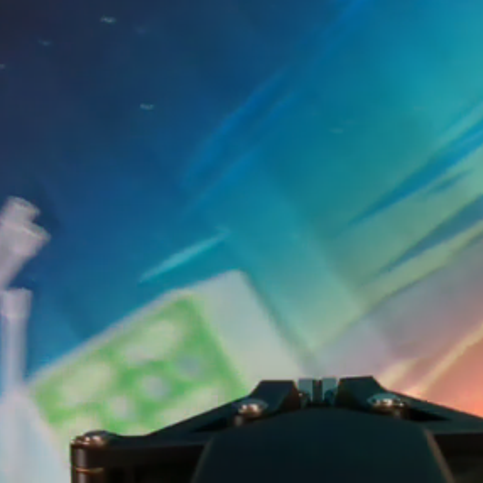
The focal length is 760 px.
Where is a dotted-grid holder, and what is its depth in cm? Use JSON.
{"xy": [152, 375], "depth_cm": 47.3}
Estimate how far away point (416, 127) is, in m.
0.457
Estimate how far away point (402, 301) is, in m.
0.460
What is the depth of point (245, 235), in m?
0.466
